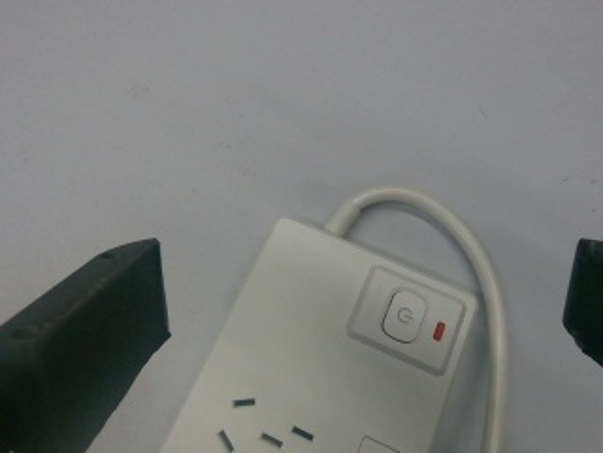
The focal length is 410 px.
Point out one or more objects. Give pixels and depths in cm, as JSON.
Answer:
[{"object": "red light", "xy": [440, 333], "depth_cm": 14.7}, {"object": "strip", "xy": [304, 359], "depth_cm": 15.0}]

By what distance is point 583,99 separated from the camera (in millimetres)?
200

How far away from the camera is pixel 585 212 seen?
18.3cm

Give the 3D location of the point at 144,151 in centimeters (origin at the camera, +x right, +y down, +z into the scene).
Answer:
(-7.9, -3.7, 21.0)

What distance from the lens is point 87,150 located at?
213mm

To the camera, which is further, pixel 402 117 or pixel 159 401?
pixel 402 117

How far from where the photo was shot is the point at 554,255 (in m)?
0.178

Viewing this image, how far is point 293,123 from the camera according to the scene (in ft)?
0.686

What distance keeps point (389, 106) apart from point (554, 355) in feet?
0.452

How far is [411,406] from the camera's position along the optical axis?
0.142 metres

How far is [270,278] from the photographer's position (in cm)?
16.0

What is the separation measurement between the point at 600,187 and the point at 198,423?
0.202 m

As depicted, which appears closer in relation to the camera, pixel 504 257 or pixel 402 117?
pixel 504 257

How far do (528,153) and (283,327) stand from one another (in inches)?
5.68

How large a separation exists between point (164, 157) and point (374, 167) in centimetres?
10.4

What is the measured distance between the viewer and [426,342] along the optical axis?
0.146 m

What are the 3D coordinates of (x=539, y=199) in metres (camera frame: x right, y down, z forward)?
(0.112, -0.013, 0.186)

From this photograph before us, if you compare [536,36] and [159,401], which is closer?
[159,401]
